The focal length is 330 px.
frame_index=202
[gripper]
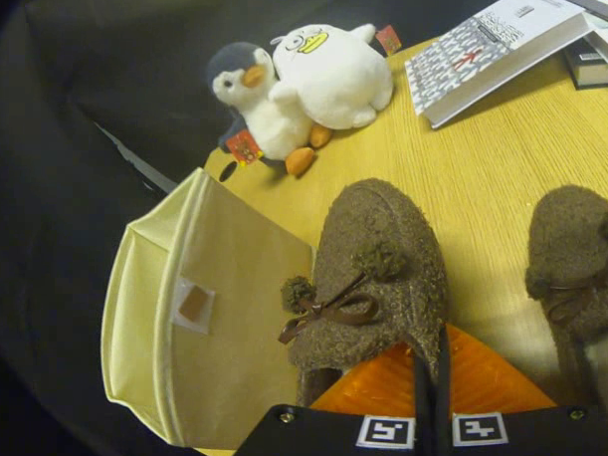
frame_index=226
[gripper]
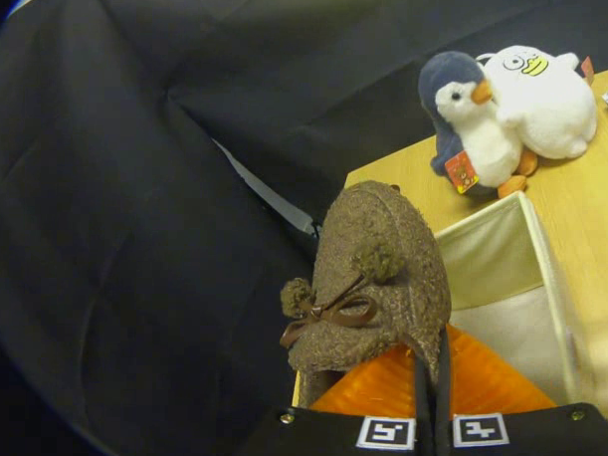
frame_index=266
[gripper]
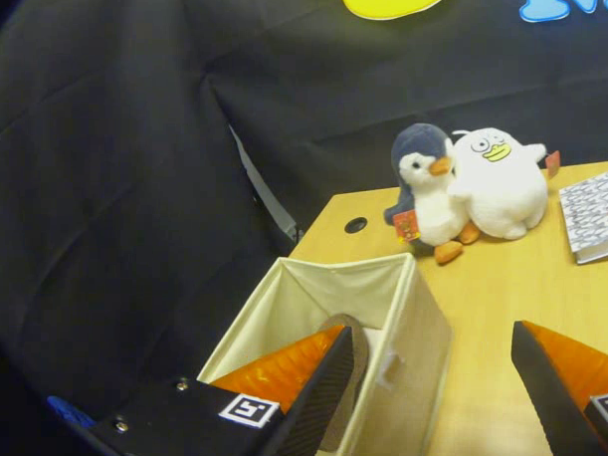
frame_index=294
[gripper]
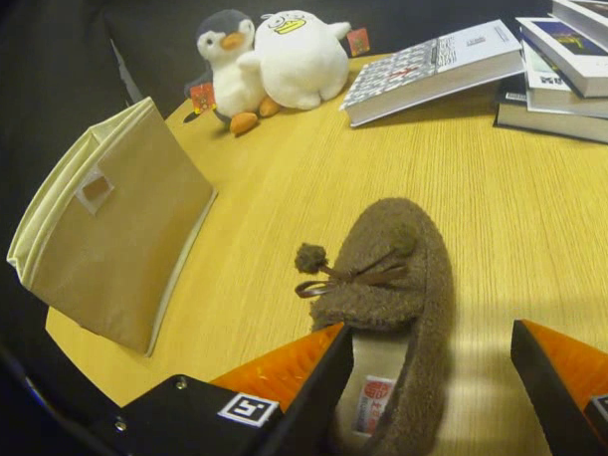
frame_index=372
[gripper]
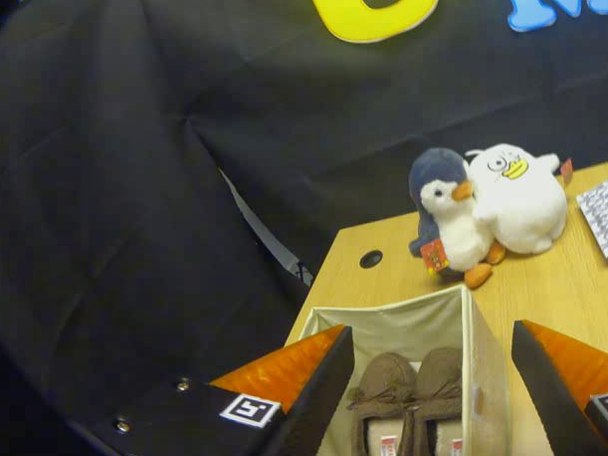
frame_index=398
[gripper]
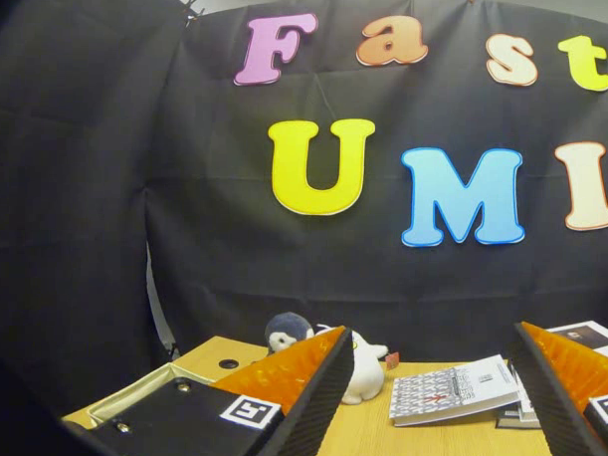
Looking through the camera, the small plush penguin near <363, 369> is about 24.0 inches away.
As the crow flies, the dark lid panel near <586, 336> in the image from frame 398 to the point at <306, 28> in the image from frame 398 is 53.5 inches.
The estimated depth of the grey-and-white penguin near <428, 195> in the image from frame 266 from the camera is 18.2 inches.
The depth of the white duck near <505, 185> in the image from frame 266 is 15.8 inches.
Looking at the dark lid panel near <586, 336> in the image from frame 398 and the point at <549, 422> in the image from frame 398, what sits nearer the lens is the point at <549, 422> in the image from frame 398.
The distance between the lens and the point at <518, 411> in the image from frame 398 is 15.7 inches.
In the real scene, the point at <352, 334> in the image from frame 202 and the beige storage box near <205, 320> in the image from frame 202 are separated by 5.5 inches, point to point.
